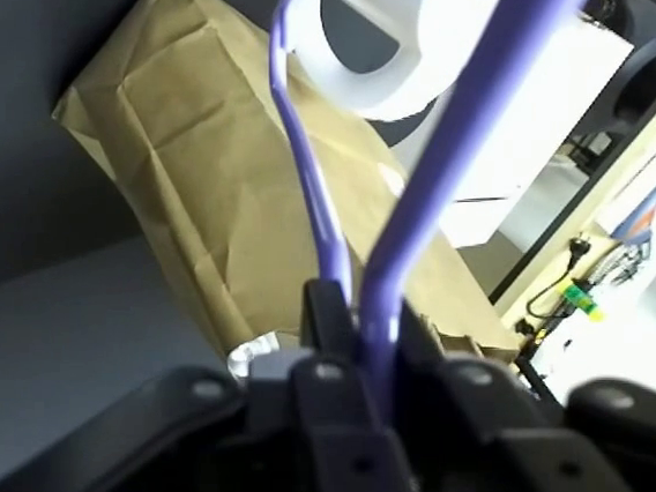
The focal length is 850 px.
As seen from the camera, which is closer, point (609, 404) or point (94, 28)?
point (609, 404)

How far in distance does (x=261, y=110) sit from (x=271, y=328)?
0.464 ft

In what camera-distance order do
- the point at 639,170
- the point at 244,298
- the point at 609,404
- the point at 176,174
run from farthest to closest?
1. the point at 639,170
2. the point at 176,174
3. the point at 244,298
4. the point at 609,404

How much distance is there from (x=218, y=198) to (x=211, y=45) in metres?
0.116

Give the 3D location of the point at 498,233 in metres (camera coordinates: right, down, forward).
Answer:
(0.352, -0.026, 1.865)

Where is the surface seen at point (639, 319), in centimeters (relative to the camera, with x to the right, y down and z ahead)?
(86.0, 20.6, 254.1)

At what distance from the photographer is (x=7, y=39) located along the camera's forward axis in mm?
530

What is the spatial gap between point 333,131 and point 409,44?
93 millimetres

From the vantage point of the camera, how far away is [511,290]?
1783mm

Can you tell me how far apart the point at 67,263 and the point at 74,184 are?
0.332ft

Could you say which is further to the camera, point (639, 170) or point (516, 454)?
point (639, 170)

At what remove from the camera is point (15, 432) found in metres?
0.698

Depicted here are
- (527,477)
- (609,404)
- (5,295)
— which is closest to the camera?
(527,477)

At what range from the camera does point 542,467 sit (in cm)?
10.2

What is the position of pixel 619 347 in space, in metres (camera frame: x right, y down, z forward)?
(0.778, 0.275, 2.448)

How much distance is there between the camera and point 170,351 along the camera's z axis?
31.31 inches

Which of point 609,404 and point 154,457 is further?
point 609,404

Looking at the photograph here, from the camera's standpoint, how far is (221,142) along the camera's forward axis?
481mm

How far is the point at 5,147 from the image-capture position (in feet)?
1.927

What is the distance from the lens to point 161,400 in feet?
0.379

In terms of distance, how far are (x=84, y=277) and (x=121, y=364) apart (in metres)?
0.087

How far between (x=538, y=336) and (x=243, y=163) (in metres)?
1.595

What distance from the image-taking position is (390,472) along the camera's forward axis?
98 millimetres
